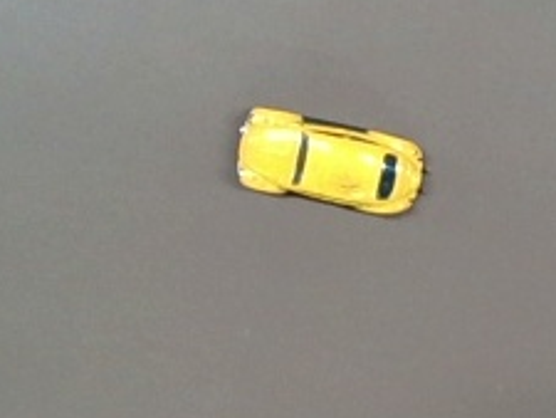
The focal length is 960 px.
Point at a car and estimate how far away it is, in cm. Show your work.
Pixel: (332, 162)
Opposite edges: (239, 144), (423, 181)
Apparent size = √((423 - 239)² + (181 - 144)²) = 188 px
Real size ≈ 10.7 cm
Depth = focal length × real size / apparent size = 960 × 10.7 / 188 = 54.6 cm
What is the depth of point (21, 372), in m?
0.585
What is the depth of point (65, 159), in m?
0.569
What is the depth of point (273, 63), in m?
0.563
